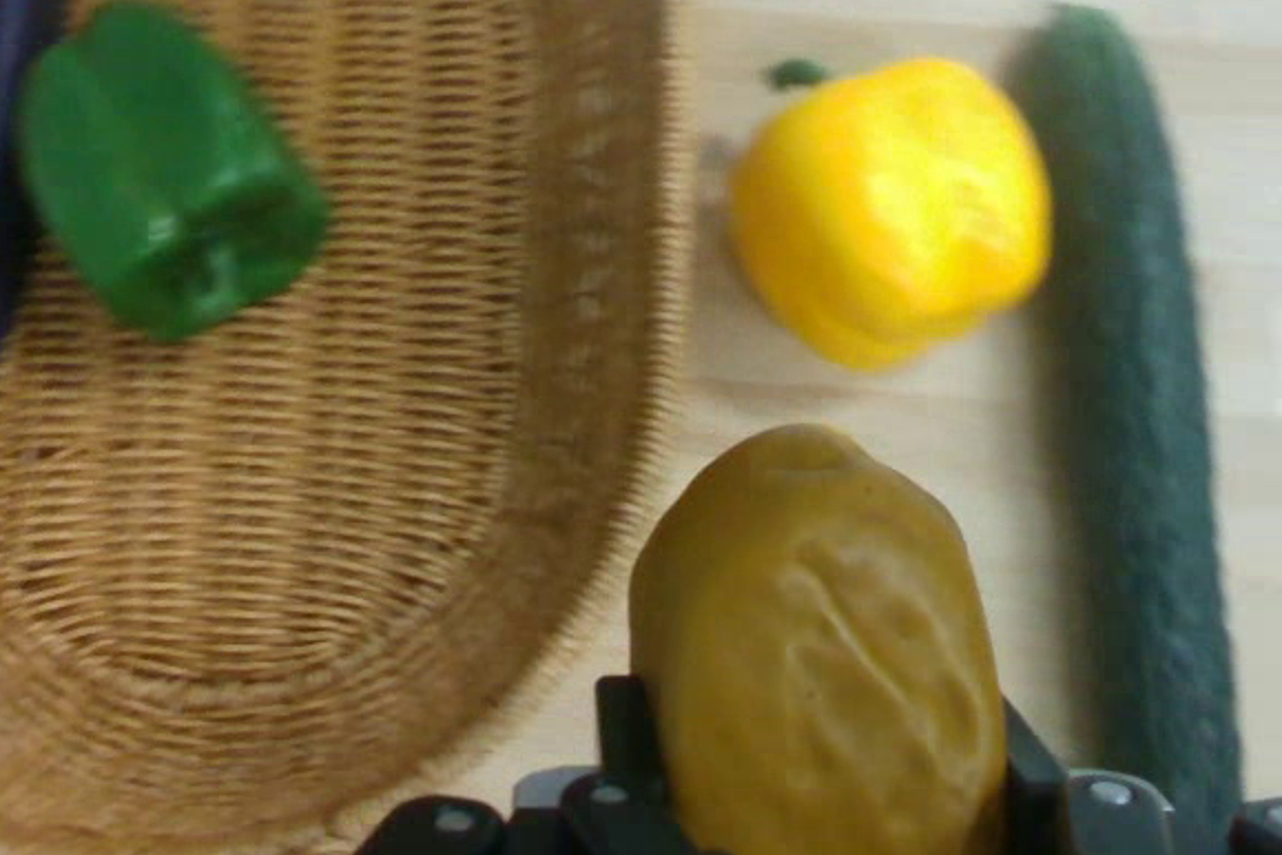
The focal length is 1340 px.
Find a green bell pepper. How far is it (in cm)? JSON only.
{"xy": [167, 162], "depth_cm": 35.1}
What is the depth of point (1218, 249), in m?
0.407
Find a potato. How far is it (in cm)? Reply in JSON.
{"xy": [820, 658], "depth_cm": 14.9}
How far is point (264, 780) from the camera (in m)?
0.378
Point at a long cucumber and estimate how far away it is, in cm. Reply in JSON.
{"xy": [1141, 417], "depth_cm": 36.1}
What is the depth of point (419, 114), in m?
0.417
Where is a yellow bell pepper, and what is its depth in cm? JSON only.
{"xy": [895, 207], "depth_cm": 34.3}
